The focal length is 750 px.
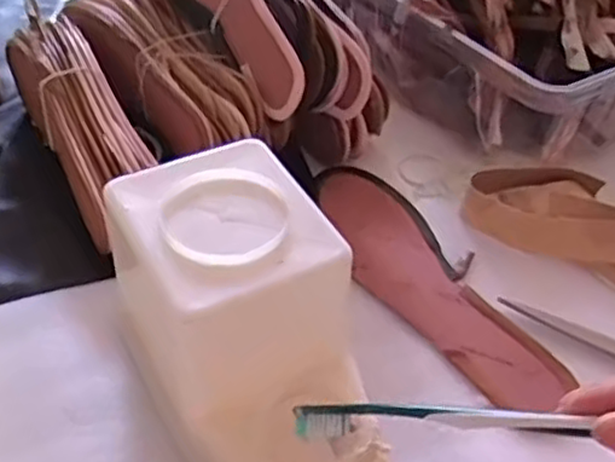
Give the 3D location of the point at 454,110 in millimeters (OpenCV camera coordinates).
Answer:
(125, -102, 638)

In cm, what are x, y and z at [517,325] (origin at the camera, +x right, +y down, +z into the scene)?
(13.4, 6.0, 47.8)

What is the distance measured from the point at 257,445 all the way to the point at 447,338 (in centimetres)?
15.9

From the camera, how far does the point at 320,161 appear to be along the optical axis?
1.964 feet

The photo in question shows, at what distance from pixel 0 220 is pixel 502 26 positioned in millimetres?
419

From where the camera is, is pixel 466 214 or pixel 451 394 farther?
pixel 466 214

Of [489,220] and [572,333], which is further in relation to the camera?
[489,220]

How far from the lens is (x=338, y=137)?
0.57 meters

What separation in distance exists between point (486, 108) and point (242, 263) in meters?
0.33

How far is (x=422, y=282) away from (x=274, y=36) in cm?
20.1

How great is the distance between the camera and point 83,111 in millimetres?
535

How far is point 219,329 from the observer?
0.36 metres

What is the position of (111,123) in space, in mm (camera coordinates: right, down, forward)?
(-141, -77, 533)

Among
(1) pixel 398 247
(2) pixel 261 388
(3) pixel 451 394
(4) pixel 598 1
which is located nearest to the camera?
(2) pixel 261 388

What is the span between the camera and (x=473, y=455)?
1.371ft

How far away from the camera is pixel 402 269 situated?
51.9cm

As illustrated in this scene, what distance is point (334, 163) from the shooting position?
1.915ft

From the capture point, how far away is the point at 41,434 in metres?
0.41

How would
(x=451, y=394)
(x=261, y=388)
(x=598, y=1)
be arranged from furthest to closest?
(x=598, y=1)
(x=451, y=394)
(x=261, y=388)

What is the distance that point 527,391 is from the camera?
1.471ft

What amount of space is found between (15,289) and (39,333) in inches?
2.58

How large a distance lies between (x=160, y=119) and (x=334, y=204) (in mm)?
150

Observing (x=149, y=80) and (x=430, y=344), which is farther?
(x=149, y=80)
